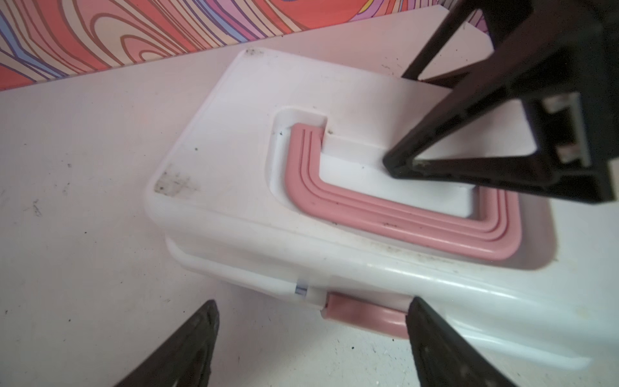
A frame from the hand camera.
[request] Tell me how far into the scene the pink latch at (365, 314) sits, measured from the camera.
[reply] 11.9 centimetres
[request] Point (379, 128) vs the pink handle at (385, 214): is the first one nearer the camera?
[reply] No
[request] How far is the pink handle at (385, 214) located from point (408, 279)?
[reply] 2.8 centimetres
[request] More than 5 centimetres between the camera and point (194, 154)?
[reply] Yes
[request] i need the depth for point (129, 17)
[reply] 33.0 centimetres
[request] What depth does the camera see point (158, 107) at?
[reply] 29.9 centimetres
